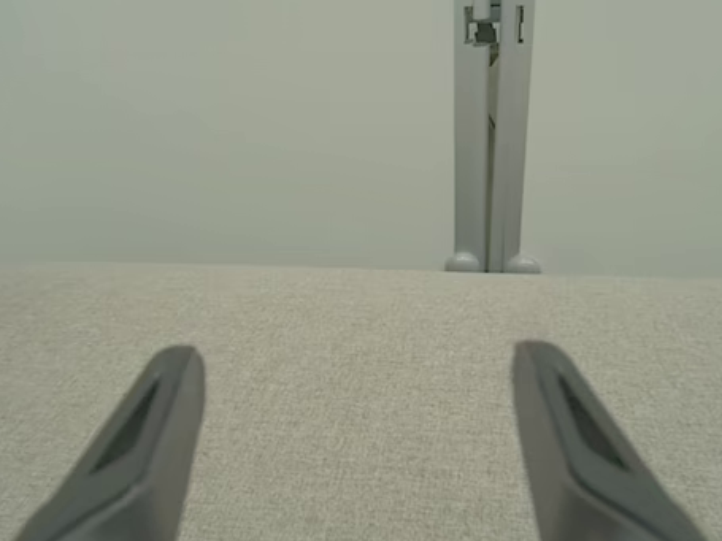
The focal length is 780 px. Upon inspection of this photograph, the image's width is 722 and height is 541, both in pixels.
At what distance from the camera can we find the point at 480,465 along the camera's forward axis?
32.8cm

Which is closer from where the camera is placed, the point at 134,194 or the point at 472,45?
the point at 472,45

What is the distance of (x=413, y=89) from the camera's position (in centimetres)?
83.3

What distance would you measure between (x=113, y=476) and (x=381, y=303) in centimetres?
40.3

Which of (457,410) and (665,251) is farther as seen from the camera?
(665,251)

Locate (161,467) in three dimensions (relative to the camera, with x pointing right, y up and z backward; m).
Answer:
(-0.022, -0.022, -0.086)

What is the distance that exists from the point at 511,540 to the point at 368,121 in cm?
62.4

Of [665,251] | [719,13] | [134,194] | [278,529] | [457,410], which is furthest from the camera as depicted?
[134,194]

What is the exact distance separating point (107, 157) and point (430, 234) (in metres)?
0.392

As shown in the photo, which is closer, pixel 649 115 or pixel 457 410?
pixel 457 410

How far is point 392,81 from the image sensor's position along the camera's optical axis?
83.5 centimetres

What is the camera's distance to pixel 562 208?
33.53 inches

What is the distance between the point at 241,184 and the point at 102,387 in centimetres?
53.7

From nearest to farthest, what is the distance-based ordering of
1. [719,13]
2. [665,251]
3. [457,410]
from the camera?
[457,410] < [719,13] < [665,251]

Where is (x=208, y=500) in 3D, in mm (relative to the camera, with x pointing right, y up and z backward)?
(-62, -95, -316)

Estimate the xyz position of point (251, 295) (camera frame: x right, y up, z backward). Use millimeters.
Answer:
(-70, -17, -499)

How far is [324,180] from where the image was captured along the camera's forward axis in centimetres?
89.0

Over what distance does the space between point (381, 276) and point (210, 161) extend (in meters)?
0.435

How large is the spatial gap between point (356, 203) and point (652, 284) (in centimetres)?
43.9

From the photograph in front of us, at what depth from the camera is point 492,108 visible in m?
0.832

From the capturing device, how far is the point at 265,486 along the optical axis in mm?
321

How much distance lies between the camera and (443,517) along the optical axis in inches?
11.90

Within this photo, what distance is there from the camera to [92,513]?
0.078 meters
